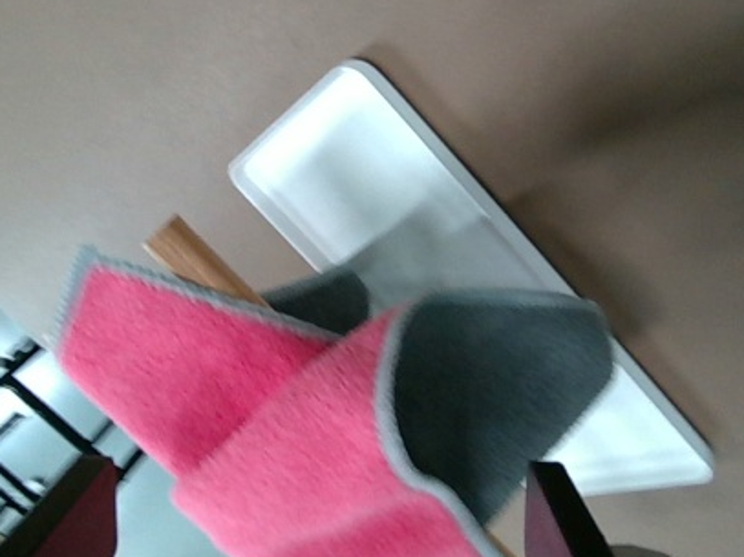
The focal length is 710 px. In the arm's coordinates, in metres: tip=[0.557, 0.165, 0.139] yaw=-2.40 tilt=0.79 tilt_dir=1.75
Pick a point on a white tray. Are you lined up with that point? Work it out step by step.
White tray: pixel (351, 176)
Going straight down, the gripper lands at: (520, 145)
Offset right in the image ≈ -0.069 m
Offset up in the image ≈ -0.035 m
Image right, in the arm's axes = (cos(yaw), sin(yaw)) = (cos(-2.40), sin(-2.40)) = (-0.737, -0.675)
Image up, in the arm's axes = (-sin(yaw), cos(yaw)) = (0.675, -0.737)
Move = offset right × image right + offset up × image up = -0.069 × (-0.737, -0.675) + (-0.035) × (0.675, -0.737) = (0.027, 0.072) m
Target = tip + move = (0.557, 0.165) + (0.027, 0.072) = (0.584, 0.237) m
Distance to move = √(0.027² + 0.072²) = 0.077 m
Lined up (within 0.02 m)? 0.077 ≥ 0.02, so no
